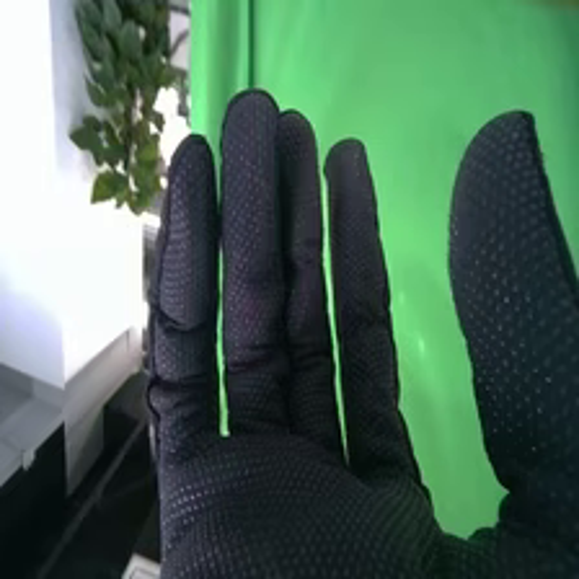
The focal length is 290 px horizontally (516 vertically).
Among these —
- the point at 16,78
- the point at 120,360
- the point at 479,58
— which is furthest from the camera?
the point at 120,360

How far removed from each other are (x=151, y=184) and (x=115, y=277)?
0.723 metres

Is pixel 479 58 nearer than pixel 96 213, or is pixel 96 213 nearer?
pixel 479 58

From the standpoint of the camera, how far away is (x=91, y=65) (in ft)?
7.558

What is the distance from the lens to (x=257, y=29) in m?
1.162

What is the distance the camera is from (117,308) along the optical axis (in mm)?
3005

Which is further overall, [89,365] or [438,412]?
[89,365]

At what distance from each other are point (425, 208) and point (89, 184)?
272.4 cm

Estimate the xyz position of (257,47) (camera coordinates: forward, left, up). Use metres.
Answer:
(1.173, 0.142, 0.543)

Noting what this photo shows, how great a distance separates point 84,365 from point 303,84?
2.647 meters

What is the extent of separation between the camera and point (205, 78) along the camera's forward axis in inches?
46.60

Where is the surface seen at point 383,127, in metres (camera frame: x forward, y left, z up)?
(1.131, -0.355, 0.349)

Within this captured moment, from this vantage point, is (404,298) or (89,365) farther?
(89,365)

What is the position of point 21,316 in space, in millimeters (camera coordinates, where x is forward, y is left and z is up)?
(2456, 2294, -139)

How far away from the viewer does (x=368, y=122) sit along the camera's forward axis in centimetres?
113.8

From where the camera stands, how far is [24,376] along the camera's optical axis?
8.347 feet

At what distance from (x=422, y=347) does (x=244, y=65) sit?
984 millimetres

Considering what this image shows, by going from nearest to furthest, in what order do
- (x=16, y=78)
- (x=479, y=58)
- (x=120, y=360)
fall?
(x=479, y=58), (x=16, y=78), (x=120, y=360)

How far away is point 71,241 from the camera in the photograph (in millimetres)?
2447

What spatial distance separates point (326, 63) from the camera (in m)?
1.130

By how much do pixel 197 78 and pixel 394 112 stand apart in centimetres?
78.7

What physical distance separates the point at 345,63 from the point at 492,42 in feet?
1.693

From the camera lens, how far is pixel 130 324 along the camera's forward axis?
320.1 cm
